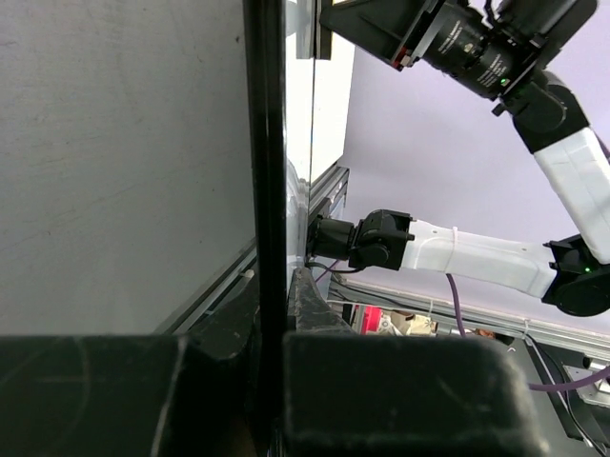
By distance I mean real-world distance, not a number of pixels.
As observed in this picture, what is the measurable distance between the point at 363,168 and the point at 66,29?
0.74 metres

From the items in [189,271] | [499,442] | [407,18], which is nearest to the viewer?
[499,442]

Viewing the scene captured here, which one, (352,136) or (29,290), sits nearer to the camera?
(29,290)

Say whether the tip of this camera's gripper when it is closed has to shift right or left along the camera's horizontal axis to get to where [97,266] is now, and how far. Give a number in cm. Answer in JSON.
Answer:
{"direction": "left", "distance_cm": 8.8}

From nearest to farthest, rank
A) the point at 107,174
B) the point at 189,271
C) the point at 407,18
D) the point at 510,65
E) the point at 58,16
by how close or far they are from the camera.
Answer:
1. the point at 58,16
2. the point at 107,174
3. the point at 189,271
4. the point at 407,18
5. the point at 510,65

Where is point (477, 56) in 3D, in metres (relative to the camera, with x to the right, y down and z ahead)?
(0.180, -0.176, 0.371)

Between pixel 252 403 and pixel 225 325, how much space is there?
0.068 ft

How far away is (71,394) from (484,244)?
1.839 ft

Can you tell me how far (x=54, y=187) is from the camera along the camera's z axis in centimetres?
14.4

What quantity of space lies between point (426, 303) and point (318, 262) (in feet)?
1.23

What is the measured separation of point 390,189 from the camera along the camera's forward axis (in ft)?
2.74

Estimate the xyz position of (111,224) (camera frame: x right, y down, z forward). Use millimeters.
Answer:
(-89, -4, 178)

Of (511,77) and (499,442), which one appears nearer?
(499,442)

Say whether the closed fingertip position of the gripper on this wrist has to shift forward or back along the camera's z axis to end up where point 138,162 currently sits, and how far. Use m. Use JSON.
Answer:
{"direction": "forward", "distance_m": 0.039}

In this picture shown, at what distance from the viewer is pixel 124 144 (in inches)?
6.93

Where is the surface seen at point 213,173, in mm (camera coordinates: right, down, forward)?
(-60, -41, 263)

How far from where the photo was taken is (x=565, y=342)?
82.3 centimetres

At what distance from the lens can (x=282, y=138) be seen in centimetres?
6.4

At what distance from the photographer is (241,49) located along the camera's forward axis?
0.884ft

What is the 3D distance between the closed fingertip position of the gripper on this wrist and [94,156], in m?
0.10

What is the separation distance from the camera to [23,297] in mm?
140

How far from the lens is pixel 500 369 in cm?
3.3

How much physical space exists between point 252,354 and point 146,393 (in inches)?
1.70

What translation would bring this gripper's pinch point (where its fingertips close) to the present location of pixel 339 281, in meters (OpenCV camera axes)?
(0.107, 0.103, 0.758)

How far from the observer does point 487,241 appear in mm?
522

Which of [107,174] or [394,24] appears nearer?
[107,174]

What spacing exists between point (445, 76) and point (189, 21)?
640 millimetres
